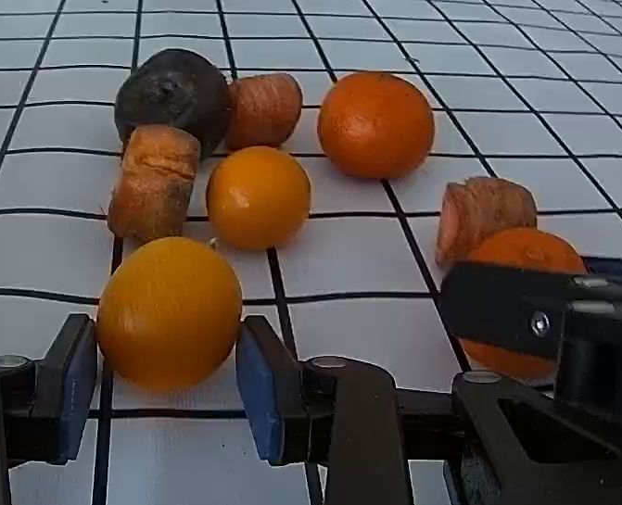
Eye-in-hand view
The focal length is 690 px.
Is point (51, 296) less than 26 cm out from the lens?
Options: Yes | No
Yes
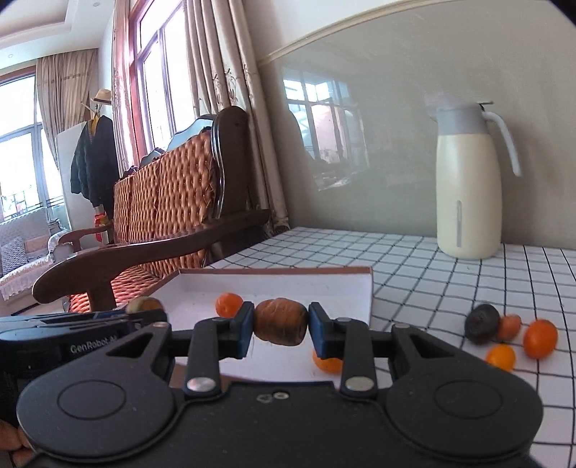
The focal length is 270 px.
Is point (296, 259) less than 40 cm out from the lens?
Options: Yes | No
No
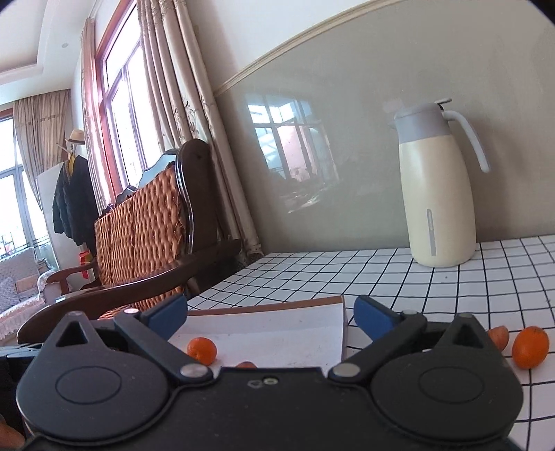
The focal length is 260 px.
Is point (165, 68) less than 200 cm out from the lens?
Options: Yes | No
Yes
